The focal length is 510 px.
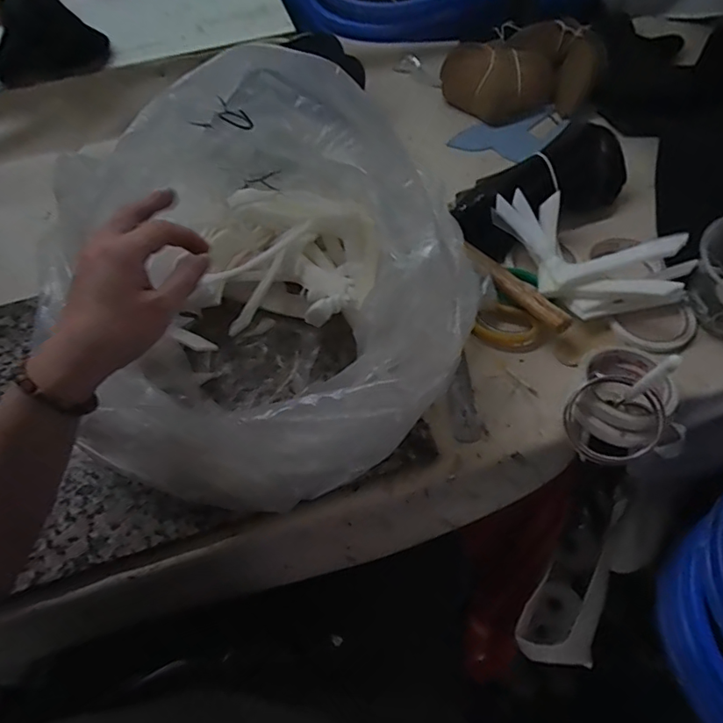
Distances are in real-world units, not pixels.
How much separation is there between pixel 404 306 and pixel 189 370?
0.257 m

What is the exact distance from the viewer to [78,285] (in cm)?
34.1

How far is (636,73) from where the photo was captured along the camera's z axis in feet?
2.804

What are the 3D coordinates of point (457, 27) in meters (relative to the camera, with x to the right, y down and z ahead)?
(0.163, -0.568, 0.871)

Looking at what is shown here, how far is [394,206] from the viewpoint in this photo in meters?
0.377

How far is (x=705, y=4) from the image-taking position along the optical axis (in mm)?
862

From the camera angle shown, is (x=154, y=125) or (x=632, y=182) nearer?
(x=154, y=125)

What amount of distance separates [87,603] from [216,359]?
0.252m

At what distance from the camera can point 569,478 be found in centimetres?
57.2

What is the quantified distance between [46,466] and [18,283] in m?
0.403

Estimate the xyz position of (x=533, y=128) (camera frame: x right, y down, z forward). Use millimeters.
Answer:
(257, -347, 763)

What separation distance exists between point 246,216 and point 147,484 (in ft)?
0.996

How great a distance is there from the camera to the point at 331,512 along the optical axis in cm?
47.9

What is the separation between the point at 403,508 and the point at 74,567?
0.295 m

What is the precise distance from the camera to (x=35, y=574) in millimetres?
439

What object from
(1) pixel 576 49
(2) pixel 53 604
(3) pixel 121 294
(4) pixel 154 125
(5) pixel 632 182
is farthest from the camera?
(1) pixel 576 49

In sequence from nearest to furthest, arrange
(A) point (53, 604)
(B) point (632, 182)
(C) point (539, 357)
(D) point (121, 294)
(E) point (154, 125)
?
(D) point (121, 294), (E) point (154, 125), (A) point (53, 604), (C) point (539, 357), (B) point (632, 182)

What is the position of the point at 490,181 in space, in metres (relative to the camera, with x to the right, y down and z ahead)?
(0.155, -0.217, 0.617)

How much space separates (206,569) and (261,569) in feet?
0.175

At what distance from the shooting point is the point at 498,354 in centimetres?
56.5

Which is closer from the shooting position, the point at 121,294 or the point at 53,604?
the point at 121,294

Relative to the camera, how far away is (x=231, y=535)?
472 millimetres

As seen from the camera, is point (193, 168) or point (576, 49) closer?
point (193, 168)
